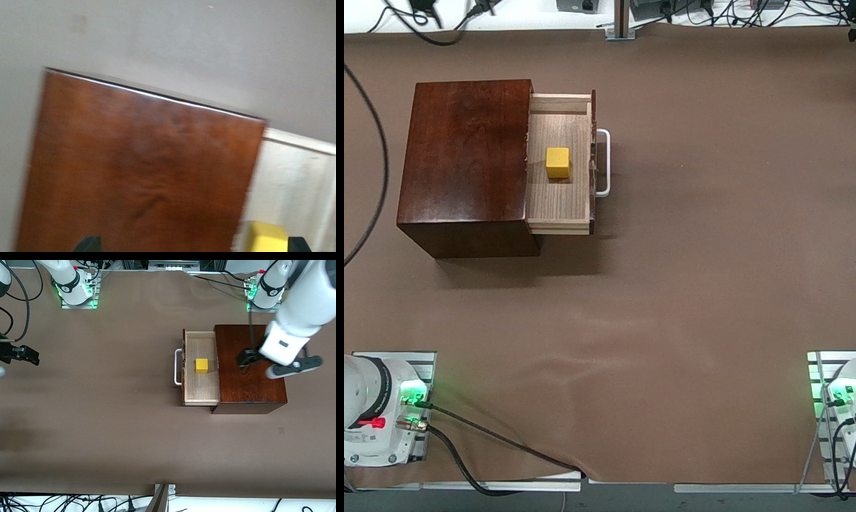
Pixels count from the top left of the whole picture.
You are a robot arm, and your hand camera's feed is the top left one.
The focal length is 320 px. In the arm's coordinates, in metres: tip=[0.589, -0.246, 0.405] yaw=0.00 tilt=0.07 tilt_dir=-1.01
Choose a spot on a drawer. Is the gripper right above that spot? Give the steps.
Drawer: pixel (298, 182)
Spot straight below the gripper: (200, 156)
Offset right in the picture ≈ 0.144 m
Offset up in the picture ≈ -0.065 m
Picture right, in the arm's axes = (cos(yaw), sin(yaw)) = (cos(0.00), sin(0.00)) = (1.000, 0.000)
Picture up, in the arm's axes = (-sin(yaw), cos(yaw)) = (0.000, 1.000)
Move = offset right × picture right + offset up × picture up = 0.144 × (1.000, 0.000) + (-0.065) × (0.000, 1.000) = (0.144, -0.065) m
Target = tip + move = (0.589, -0.246) + (0.144, -0.065) = (0.733, -0.311) m
Length of the move = √(0.144² + (-0.065)²) = 0.158 m
Lined up (within 0.02 m)? 0.158 ≥ 0.02, so no
